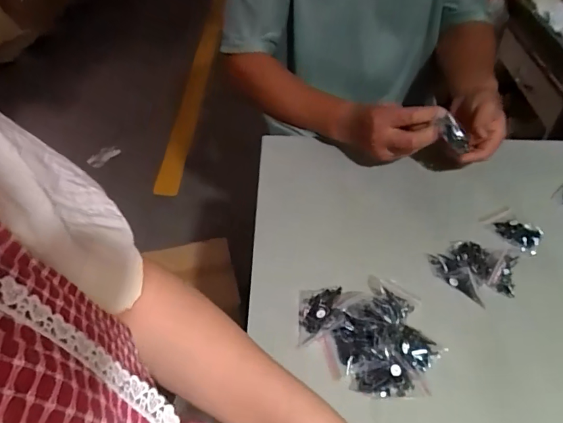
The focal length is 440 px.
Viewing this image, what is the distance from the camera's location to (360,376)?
463 mm

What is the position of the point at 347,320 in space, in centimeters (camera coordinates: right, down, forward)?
(7.5, 12.2, 49.0)

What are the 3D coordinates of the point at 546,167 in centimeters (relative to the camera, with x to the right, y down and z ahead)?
(40.8, -6.8, 66.7)

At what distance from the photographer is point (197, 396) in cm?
31.8

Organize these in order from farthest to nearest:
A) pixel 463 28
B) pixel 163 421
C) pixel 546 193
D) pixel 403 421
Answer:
pixel 463 28, pixel 546 193, pixel 403 421, pixel 163 421

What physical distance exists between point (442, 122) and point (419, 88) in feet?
1.197

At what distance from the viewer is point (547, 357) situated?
485 mm

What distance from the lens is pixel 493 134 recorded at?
63.0 cm

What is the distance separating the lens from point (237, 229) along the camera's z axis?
5.264 ft

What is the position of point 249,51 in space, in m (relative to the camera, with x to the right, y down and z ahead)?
(-0.054, -0.272, 0.743)

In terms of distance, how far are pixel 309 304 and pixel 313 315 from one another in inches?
0.59

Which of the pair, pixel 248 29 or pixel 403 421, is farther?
pixel 248 29

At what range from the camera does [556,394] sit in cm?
46.0

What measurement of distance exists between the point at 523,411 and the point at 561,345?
0.317 feet

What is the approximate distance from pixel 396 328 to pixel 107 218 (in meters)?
0.342

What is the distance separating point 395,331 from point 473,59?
560 mm

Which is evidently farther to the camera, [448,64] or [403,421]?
[448,64]

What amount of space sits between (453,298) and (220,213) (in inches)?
47.50

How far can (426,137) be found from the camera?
1.924ft

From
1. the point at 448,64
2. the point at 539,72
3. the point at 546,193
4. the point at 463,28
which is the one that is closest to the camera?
the point at 546,193

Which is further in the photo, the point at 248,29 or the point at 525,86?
the point at 525,86

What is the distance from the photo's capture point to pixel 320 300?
1.667 ft

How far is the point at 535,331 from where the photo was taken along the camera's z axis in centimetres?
50.4
